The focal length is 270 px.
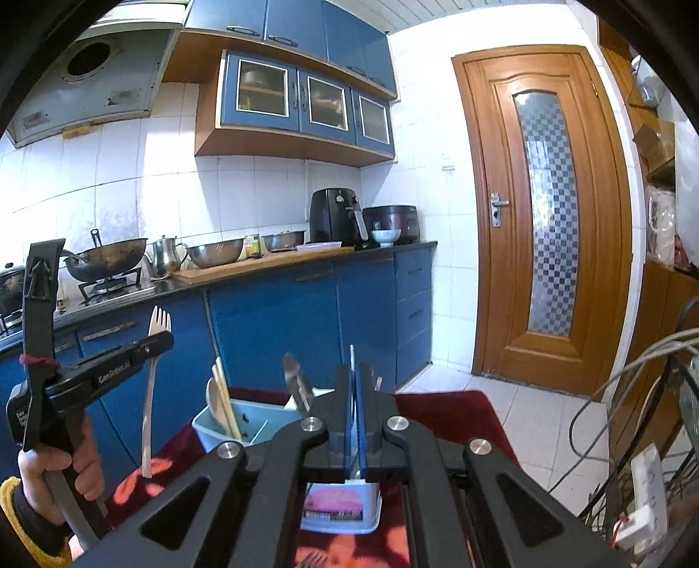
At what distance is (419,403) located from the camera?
1.525 feet

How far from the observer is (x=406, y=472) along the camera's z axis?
6.6cm

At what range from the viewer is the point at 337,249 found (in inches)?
37.89

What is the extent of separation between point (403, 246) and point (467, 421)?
3.195 ft

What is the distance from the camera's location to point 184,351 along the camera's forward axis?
602mm

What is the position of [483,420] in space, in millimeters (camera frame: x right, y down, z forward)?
(229, 200, 389)

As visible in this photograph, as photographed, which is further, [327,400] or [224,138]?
[224,138]

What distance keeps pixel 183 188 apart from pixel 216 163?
0.205m

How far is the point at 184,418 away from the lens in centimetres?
60.5

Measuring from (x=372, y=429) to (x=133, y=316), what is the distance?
674 millimetres

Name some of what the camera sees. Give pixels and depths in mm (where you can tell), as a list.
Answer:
- thin silver utensil [352, 361]
- power strip [647, 490]
- red flowered cloth [450, 409]: 435 mm
- light blue utensil box [245, 422]: 279 mm
- metal fork [313, 557]

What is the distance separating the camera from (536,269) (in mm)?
1128

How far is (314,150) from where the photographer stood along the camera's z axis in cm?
121.7

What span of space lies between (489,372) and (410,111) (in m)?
1.680

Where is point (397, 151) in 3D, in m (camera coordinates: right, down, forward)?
(0.296, -0.960, 1.486)

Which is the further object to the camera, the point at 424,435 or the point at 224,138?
the point at 224,138

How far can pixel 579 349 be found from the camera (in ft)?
3.343

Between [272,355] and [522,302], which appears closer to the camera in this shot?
[272,355]
